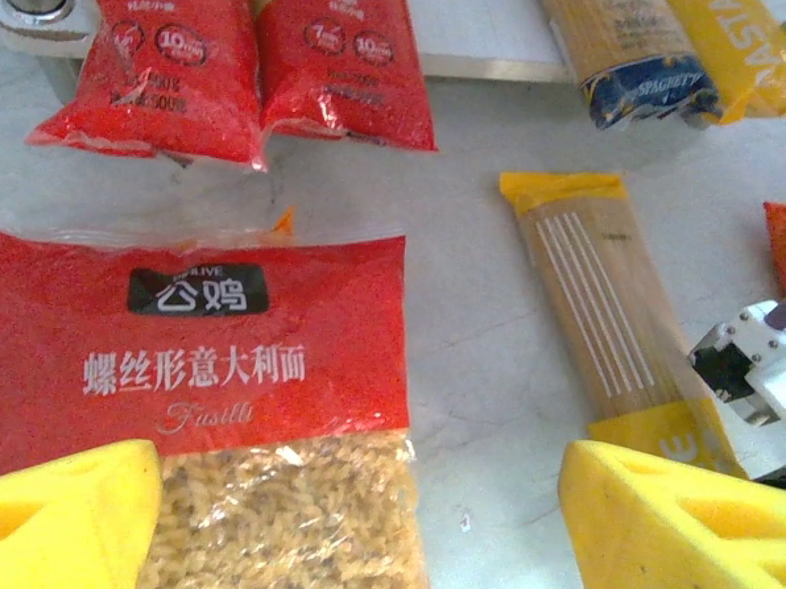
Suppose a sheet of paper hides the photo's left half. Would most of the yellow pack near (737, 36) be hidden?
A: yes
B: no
B

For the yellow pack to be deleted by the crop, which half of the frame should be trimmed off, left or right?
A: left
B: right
B

